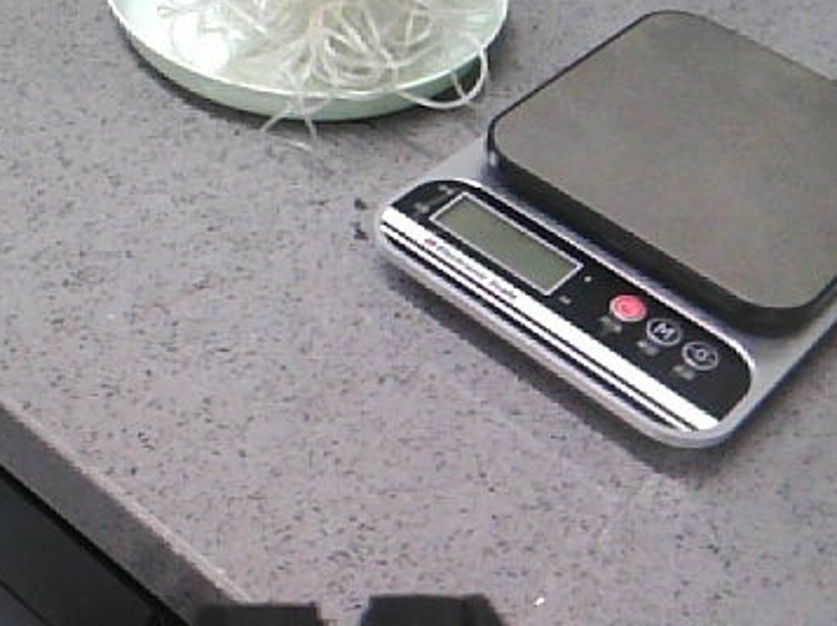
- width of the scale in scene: 14.2 cm
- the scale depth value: 41.1 cm
